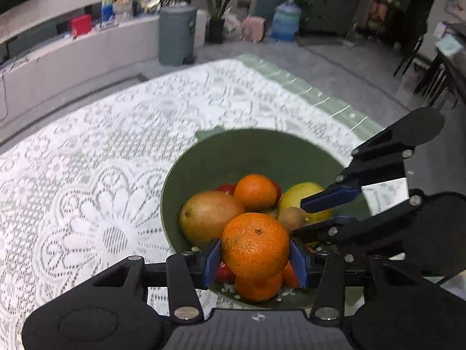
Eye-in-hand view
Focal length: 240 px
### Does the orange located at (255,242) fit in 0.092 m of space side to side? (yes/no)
yes

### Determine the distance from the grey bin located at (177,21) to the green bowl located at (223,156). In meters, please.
It's about 1.407 m.

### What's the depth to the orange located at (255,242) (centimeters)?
13.7 cm.

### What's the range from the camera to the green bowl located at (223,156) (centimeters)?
Somewhere near 26.5 cm.

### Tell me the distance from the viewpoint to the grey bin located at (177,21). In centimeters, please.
Looks like 116.2 cm.

